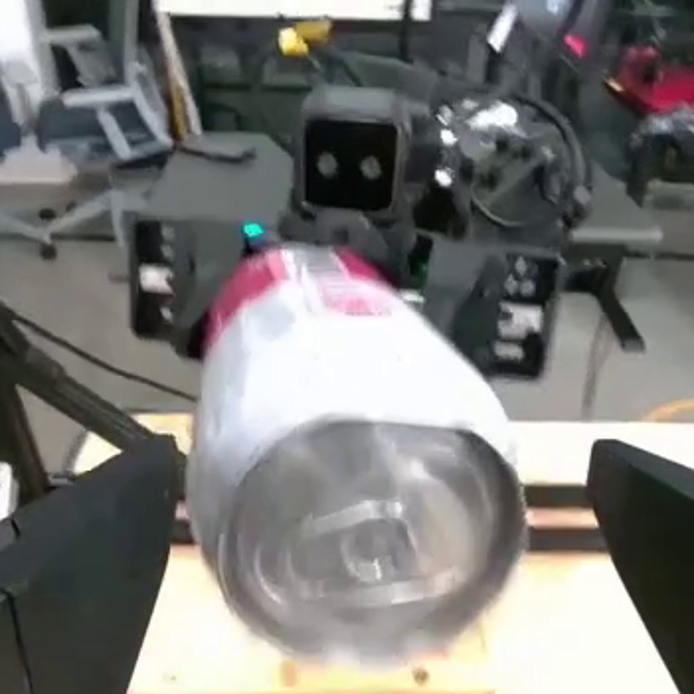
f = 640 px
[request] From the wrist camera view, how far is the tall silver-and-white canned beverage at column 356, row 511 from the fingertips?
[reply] 11 millimetres
